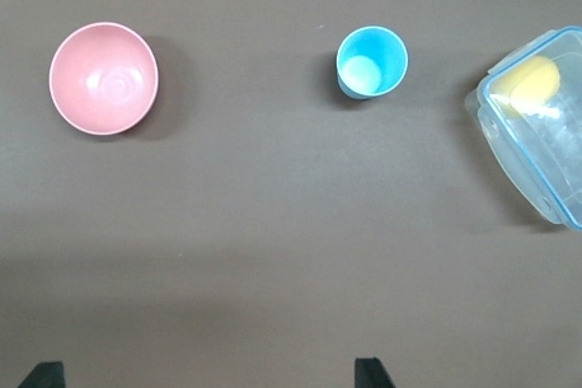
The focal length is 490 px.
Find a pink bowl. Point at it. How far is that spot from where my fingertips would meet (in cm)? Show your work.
Where the fingertips would meet: at (212, 365), depth ~ 16.4 cm
Pink bowl: at (102, 79), depth ~ 62.3 cm
Ahead = object depth - fingertip depth = 62.3 - 16.4 = 45.9 cm
Right of the fingertips ~ -17.0 cm
Down from the fingertips ~ -19.5 cm
Distance = sqrt(ahead**2 + right**2 + down**2) = sqrt(45.9**2 + (-17.0)**2 + (-19.5)**2) = 52.7 cm
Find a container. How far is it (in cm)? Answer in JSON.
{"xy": [564, 129], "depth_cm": 53.2}
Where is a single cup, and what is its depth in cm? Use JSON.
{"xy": [371, 60], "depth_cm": 60.4}
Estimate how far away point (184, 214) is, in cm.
63.2
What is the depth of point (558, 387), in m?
0.595
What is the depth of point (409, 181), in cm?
60.9
